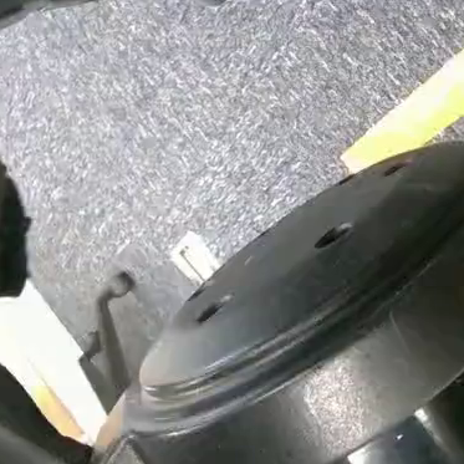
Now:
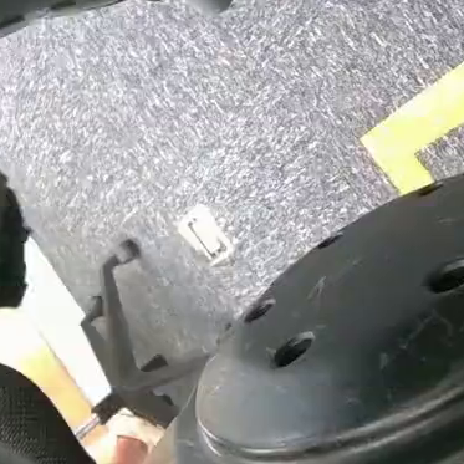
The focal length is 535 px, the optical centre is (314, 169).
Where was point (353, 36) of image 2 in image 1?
[327, 58]
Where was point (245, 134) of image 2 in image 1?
[230, 160]
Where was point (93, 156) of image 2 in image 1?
[84, 191]
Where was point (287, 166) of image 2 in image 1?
[273, 188]
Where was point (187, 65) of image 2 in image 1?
[170, 96]
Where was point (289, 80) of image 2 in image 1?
[268, 104]
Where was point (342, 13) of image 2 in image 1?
[314, 36]
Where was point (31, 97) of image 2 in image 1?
[21, 137]
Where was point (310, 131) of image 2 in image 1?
[292, 152]
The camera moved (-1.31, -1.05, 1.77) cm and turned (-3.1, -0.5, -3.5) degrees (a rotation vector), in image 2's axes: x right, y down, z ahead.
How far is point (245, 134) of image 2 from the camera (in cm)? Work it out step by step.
Match in image 1: (230, 160)
Lens distortion: small
Corrected for the turn = (230, 160) rotated by (3.1, 0.5, 3.5) degrees = (236, 126)
Shift in x = 236 - 245 = -9 px, too small to triangulate
Estimated depth: about 58.0 cm
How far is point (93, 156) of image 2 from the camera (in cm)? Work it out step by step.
Match in image 1: (84, 191)
Lens distortion: small
Corrected for the turn = (84, 191) rotated by (3.1, 0.5, 3.5) degrees = (89, 148)
Shift in y = 148 - 156 = -8 px, too small to triangulate
Estimated depth: about 66.7 cm
